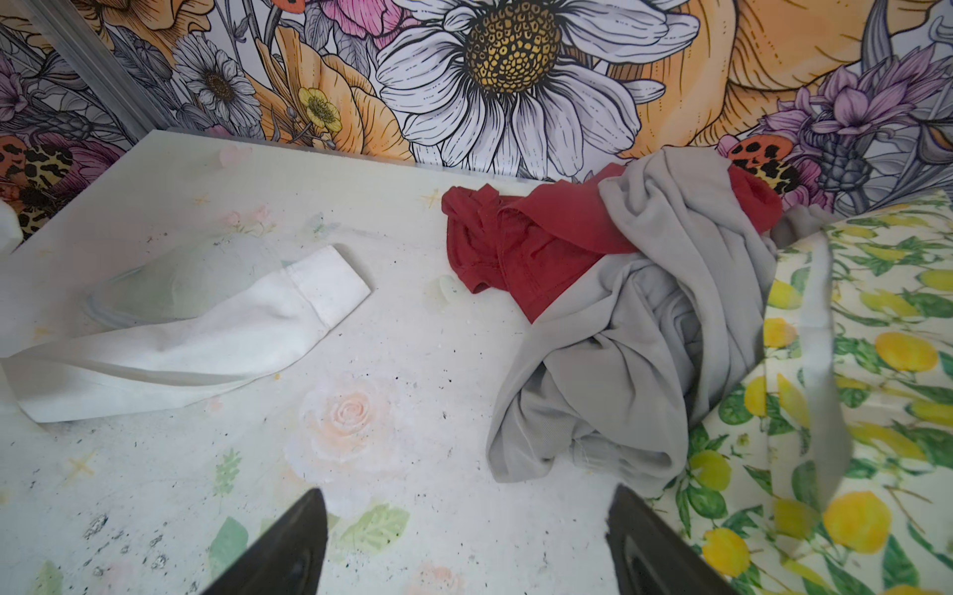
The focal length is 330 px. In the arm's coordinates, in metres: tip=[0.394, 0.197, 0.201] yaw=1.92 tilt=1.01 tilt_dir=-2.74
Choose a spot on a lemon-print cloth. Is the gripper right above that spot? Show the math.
Lemon-print cloth: pixel (861, 538)
Going straight down, the gripper lands at: (484, 518)
Offset right in the image: about 0.157 m
Offset up in the image: about -0.009 m
Image right, in the arm's axes = (cos(yaw), sin(yaw)) = (cos(1.92), sin(1.92)) = (-0.342, 0.940)
Image up, in the arm's axes = (-sin(yaw), cos(yaw)) = (-0.940, -0.342)
Move = offset right * image right + offset up * image up = 0.157 * (-0.342, 0.940) + (-0.009) * (-0.940, -0.342) = (-0.045, 0.151) m
Target = tip + move = (0.394, 0.197) + (-0.045, 0.151) = (0.349, 0.348) m
Distance to move = sqrt((-0.045)^2 + 0.151^2) = 0.158 m
Lined up (within 0.02 m)? 0.158 >= 0.02, so no
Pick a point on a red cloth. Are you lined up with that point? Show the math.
Red cloth: pixel (524, 244)
Going straight down, the gripper lands at: (484, 518)
Offset right in the image: about 0.050 m
Offset up in the image: about 0.231 m
Image right, in the arm's axes = (cos(yaw), sin(yaw)) = (cos(1.92), sin(1.92)) = (-0.342, 0.940)
Image up, in the arm's axes = (-sin(yaw), cos(yaw)) = (-0.940, -0.342)
Move = offset right * image right + offset up * image up = 0.050 * (-0.342, 0.940) + 0.231 * (-0.940, -0.342) = (-0.234, -0.032) m
Target = tip + move = (0.394, 0.197) + (-0.234, -0.032) = (0.160, 0.165) m
Distance to move = sqrt((-0.234)^2 + (-0.032)^2) = 0.236 m
Lined up (within 0.02 m)? 0.236 >= 0.02, so no
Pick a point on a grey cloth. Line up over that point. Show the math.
Grey cloth: pixel (617, 373)
Going straight down, the gripper lands at: (484, 518)
Offset right in the image: about 0.093 m
Offset up in the image: about 0.077 m
Image right, in the arm's axes = (cos(yaw), sin(yaw)) = (cos(1.92), sin(1.92)) = (-0.342, 0.940)
Image up, in the arm's axes = (-sin(yaw), cos(yaw)) = (-0.940, -0.342)
Move = offset right * image right + offset up * image up = 0.093 * (-0.342, 0.940) + 0.077 * (-0.940, -0.342) = (-0.104, 0.061) m
Target = tip + move = (0.394, 0.197) + (-0.104, 0.061) = (0.290, 0.258) m
Distance to move = sqrt((-0.104)^2 + 0.061^2) = 0.121 m
Lined up before the move (within 0.02 m)? 0.121 >= 0.02, so no
